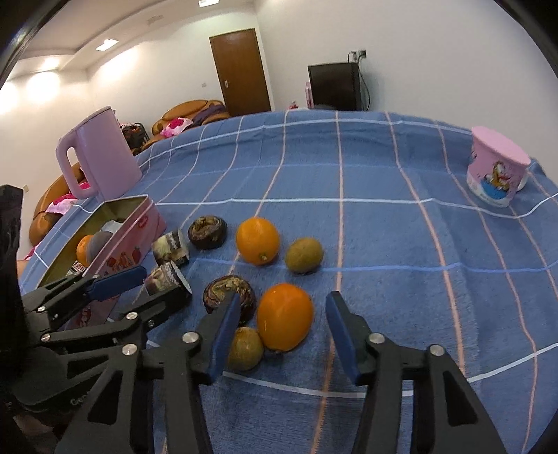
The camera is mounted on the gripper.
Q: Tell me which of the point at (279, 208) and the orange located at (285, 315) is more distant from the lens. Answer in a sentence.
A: The point at (279, 208) is further.
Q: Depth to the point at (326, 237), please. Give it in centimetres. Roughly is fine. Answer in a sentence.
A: It's roughly 19 cm from the lens.
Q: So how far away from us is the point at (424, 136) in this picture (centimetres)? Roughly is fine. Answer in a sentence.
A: The camera is 25 cm from the point at (424, 136).
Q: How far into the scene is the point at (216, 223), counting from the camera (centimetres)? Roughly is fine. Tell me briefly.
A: Close to 20 cm.
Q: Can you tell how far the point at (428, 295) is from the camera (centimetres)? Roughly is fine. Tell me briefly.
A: Around 12 cm.
